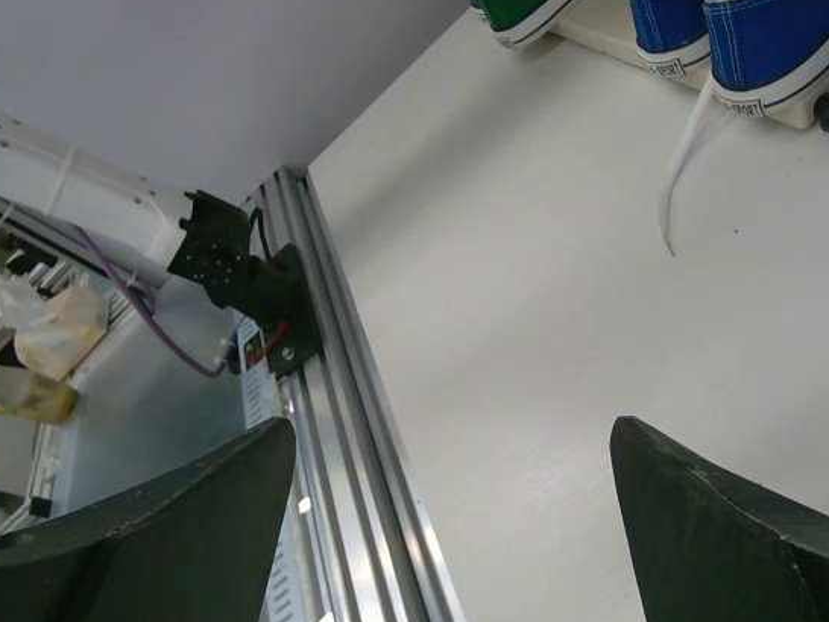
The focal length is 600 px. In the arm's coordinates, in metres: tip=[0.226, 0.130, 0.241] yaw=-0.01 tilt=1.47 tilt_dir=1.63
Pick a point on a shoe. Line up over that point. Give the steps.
Shoe: pixel (781, 35)
Spot straight below the gripper: (694, 593)
Error right in the image ≈ 0.133 m
Error up in the image ≈ 0.283 m
Image right, in the arm's axes = (cos(yaw), sin(yaw)) = (cos(-0.01), sin(-0.01)) = (1.000, -0.010)
Image up, in the arm's axes = (-sin(yaw), cos(yaw)) = (0.010, 1.000)
Move = error right × image right + error up × image up = 0.133 × (1.000, -0.010) + 0.283 × (0.010, 1.000) = (0.136, 0.282) m
Target = tip + move = (0.226, 0.130) + (0.136, 0.282) = (0.362, 0.412) m
Distance to move = √(0.136² + 0.282²) = 0.313 m
Lined up before the move (within 0.02 m)? 0.313 ≥ 0.02, so no
